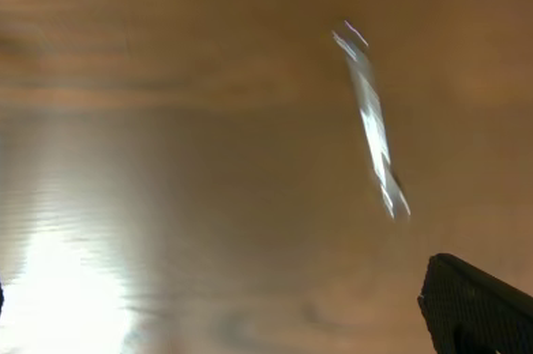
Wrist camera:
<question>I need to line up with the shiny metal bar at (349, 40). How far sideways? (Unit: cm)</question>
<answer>From here, 11.4 centimetres to the right.</answer>
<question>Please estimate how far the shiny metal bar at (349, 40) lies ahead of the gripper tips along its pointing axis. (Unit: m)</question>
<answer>0.288 metres along the approach axis.</answer>
